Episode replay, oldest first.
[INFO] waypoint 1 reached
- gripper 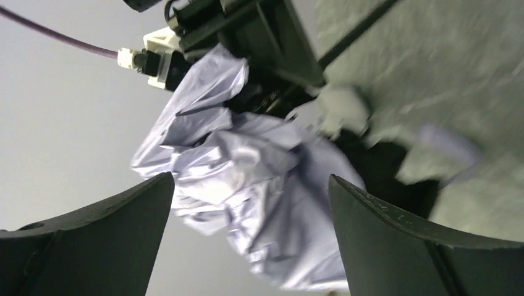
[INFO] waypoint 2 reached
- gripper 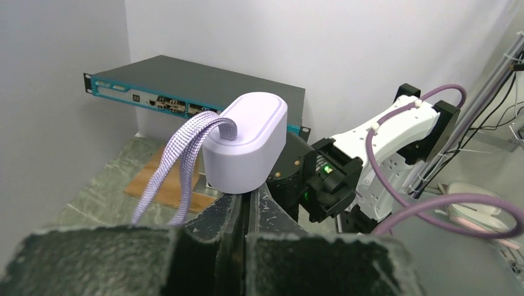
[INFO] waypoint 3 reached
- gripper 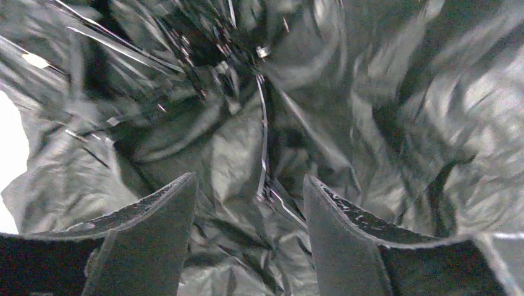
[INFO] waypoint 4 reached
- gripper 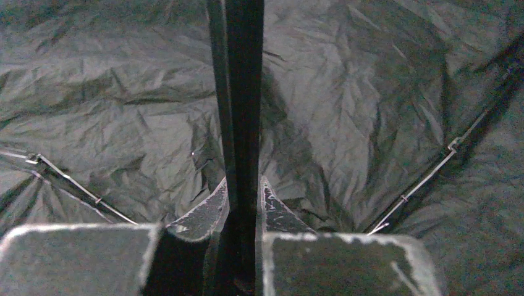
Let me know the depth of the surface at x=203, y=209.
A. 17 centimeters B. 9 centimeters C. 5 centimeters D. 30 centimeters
B
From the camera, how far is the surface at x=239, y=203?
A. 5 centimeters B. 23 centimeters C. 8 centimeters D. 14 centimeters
C
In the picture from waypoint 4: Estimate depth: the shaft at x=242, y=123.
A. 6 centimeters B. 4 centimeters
A
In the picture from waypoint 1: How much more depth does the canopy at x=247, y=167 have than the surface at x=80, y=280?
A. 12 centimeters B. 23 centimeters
A
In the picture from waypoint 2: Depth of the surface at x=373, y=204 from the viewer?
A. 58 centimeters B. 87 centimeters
A
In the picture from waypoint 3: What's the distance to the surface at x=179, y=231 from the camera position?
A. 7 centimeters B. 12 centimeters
B
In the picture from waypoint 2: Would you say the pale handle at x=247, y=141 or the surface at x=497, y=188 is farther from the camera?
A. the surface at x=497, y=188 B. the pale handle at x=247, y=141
A
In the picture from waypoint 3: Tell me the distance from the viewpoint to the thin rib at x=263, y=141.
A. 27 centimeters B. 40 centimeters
A
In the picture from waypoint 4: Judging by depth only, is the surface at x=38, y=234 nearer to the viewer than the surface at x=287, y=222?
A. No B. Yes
B
